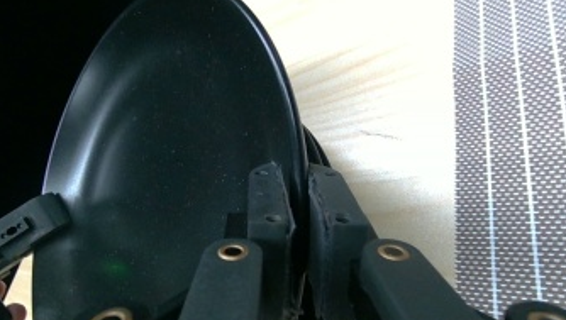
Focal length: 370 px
**Question:** Could you estimate how far the plate at (163, 126) is from the camera? Answer in inches. A rough figure will do. Leave out the unit.
**Answer:** 8

**Question:** Tell me the distance between the plate at (163, 126) and point (541, 207). Answer in inches. A rough figure will do. Leave out the unit.
**Answer:** 7

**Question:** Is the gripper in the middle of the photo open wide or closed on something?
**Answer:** It is closed on the rim of the dark plate.

**Question:** Depth reading at point (485, 17)? Answer in inches. A rough figure will do. Leave out the unit.
**Answer:** 7

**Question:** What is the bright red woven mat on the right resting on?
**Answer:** The mat is grey, not red; it's on a pale wooden surface.

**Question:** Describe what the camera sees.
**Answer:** A gripper with dark jaws is holding the rim of a black, round plate, which is tilted up, with part of another dark round item just behind it. Behind them is a pale wooden surface with a grey woven mat with light stripes on the right. The upper left corner is very dark, and part of another dark gripper piece shows at the left edge.

